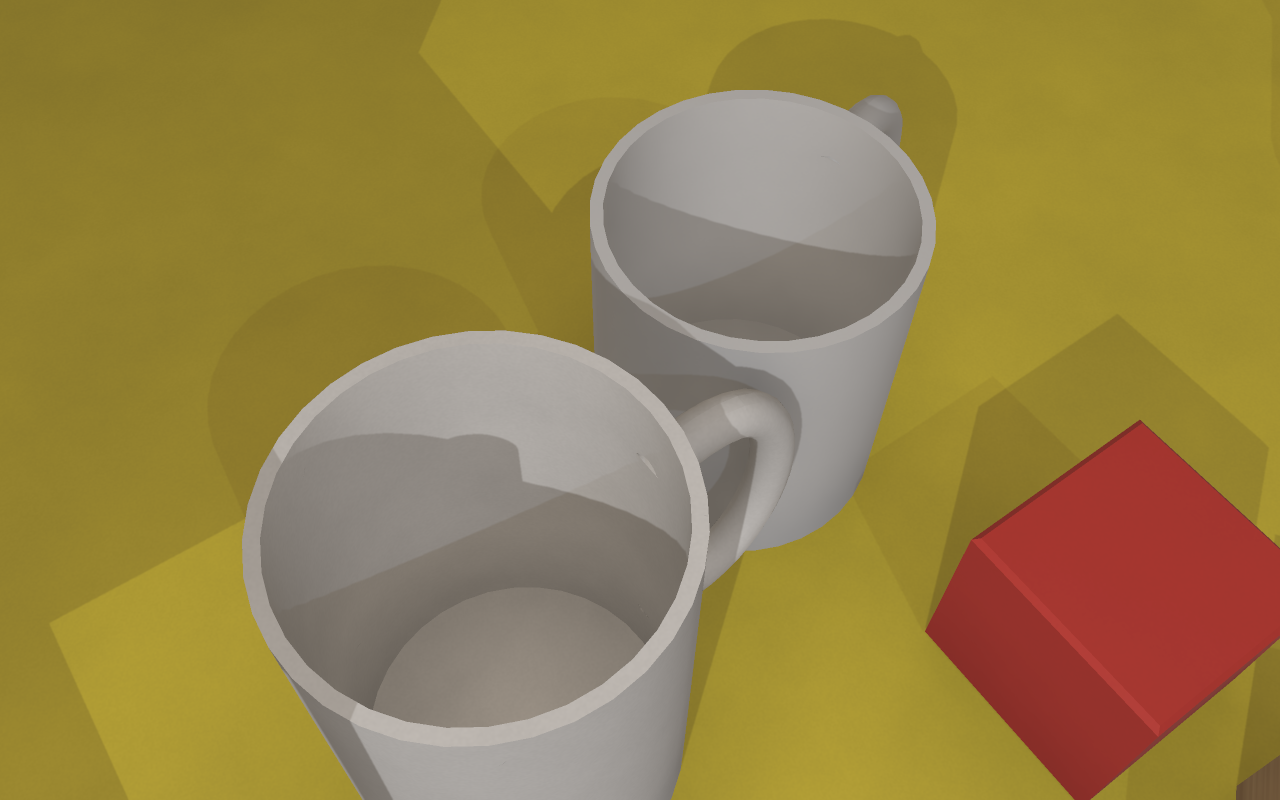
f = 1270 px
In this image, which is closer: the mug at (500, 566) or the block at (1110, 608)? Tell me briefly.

The block, by the look of it.

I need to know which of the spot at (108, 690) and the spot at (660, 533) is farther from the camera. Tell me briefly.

the spot at (108, 690)

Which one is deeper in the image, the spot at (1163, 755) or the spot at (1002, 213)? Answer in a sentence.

The spot at (1002, 213) is farther.

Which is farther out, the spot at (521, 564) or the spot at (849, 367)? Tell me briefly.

Probably the spot at (521, 564).

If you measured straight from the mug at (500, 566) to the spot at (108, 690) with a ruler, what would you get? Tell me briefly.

102 millimetres or so.

